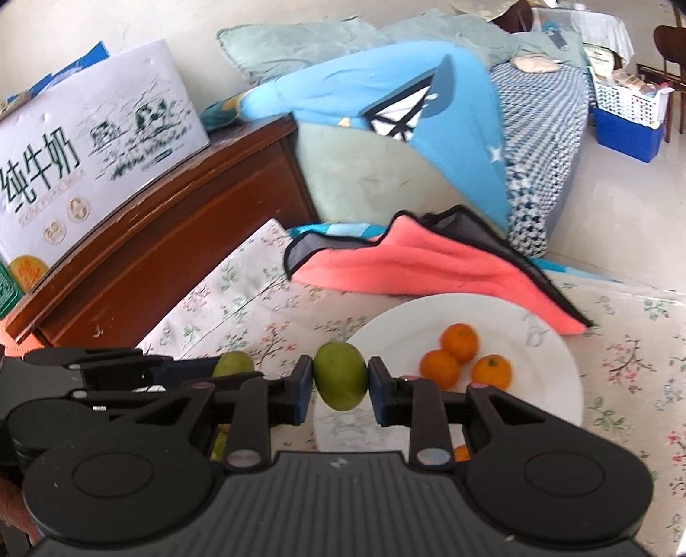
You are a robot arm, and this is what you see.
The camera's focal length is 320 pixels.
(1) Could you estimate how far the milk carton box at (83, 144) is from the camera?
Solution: 27.2 cm.
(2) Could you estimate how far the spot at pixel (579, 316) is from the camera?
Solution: 21.5 cm.
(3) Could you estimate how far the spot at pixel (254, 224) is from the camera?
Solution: 45.6 cm.
